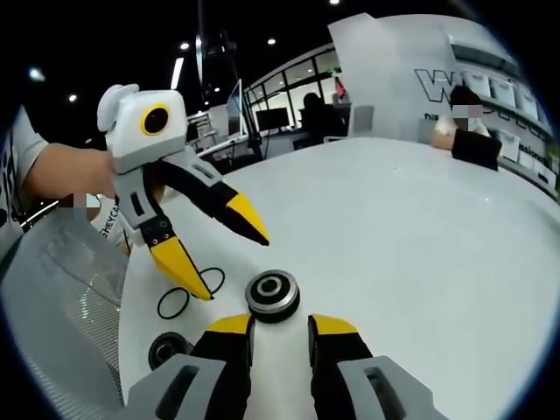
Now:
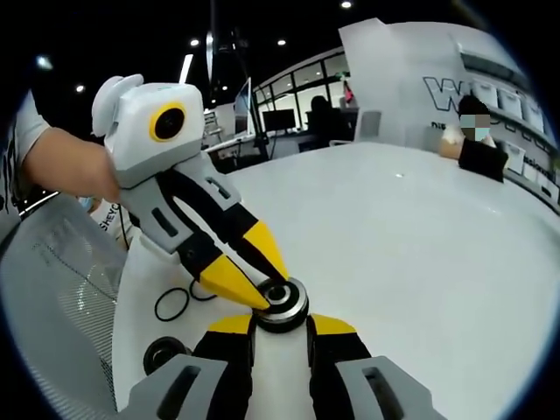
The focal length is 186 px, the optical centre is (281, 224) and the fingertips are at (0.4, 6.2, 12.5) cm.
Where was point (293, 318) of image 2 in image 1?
[285, 307]
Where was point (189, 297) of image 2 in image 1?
[189, 296]
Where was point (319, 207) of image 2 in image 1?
[312, 203]
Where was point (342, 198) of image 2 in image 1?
[335, 193]
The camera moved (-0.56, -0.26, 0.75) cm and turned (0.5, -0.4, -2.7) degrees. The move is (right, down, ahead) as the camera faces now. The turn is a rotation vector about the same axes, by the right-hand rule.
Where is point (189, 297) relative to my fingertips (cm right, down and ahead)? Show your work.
Match in image 1: (189, 296)
Lens distortion: too large to triangulate
Depth ≈ 15.5 cm
Right of the camera ≈ -9.0 cm
Down from the camera ≈ 7.2 cm
Offset = (right, down, depth) - fingertips = (-9.0, 7.2, 15.5) - (0.4, 6.2, 12.5) = (-9.4, 1.0, 3.0) cm
Between the fingers? no
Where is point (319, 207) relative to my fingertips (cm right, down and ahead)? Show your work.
Match in image 1: (312, 203)
Lens distortion: small
Without the rotation = (312, 203) rotated by (-0.5, 0.4, 2.7) degrees = (314, 206)
Shift in x = 314 - 319 = -5 px, too small to triangulate
Depth ≈ 28.1 cm
Right of the camera ≈ 5.9 cm
Down from the camera ≈ -2.5 cm
Offset = (right, down, depth) - fingertips = (5.9, -2.5, 28.1) - (0.4, 6.2, 12.5) = (5.5, -8.7, 15.6) cm
Between the fingers? no
